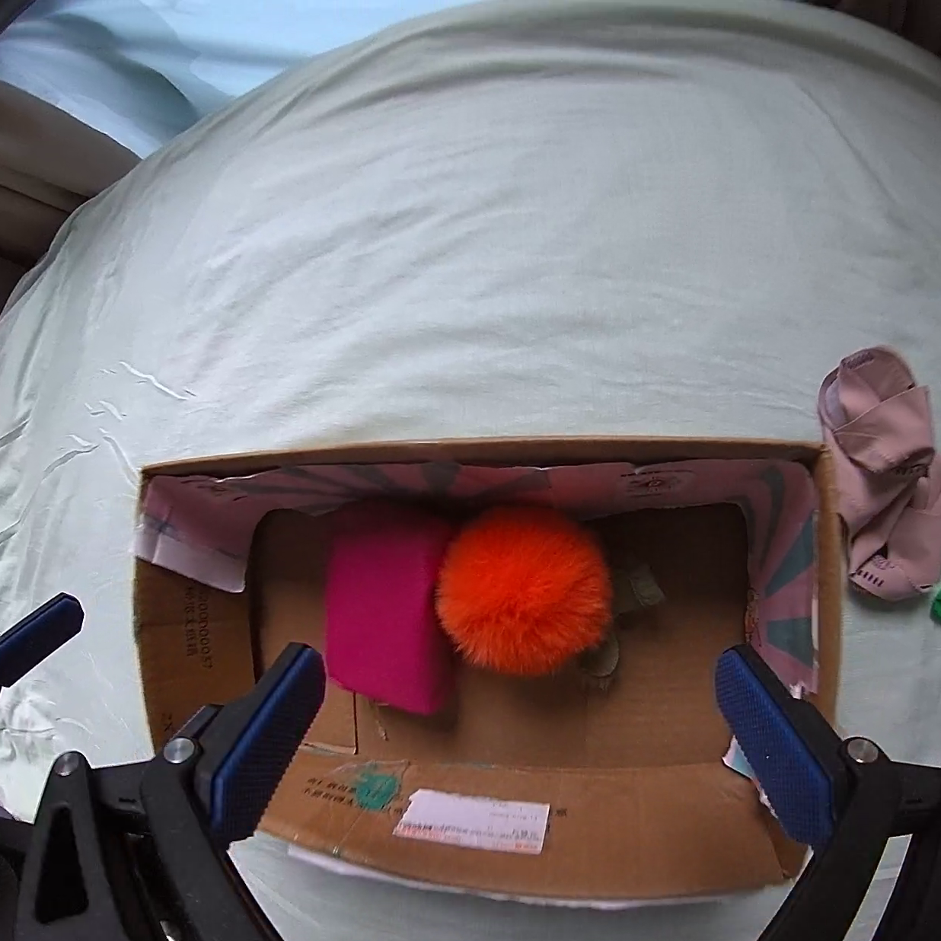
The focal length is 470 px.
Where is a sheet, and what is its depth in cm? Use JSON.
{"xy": [500, 219], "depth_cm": 26.1}
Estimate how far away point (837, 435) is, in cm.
20.0
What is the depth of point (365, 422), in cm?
26.7
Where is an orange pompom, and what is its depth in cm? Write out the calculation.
Position in the image: (525, 590)
Endpoints: (437, 590), (610, 590)
Span in the image = 610 − 437 = 173 px
Real span ≈ 7.0 cm
Distance from the camera = focal length × real span ÷ span in the image = 470 × 7.0 ÷ 173 = 19.0 cm
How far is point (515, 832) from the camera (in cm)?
16.7
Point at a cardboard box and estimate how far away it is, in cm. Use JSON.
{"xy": [649, 810], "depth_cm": 17.4}
